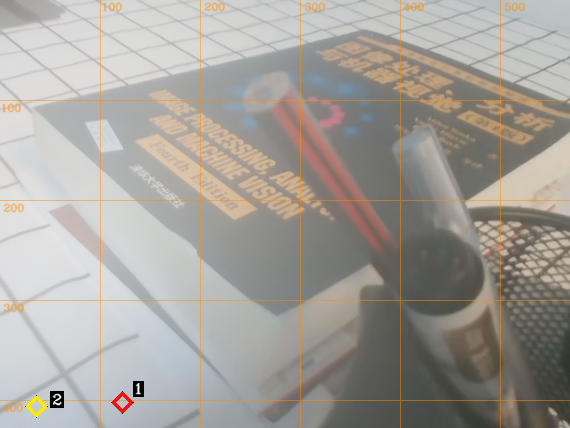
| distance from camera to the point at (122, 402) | 8.5 in |
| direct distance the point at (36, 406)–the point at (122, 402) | 1.3 in |
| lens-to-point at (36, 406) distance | 8.3 in |
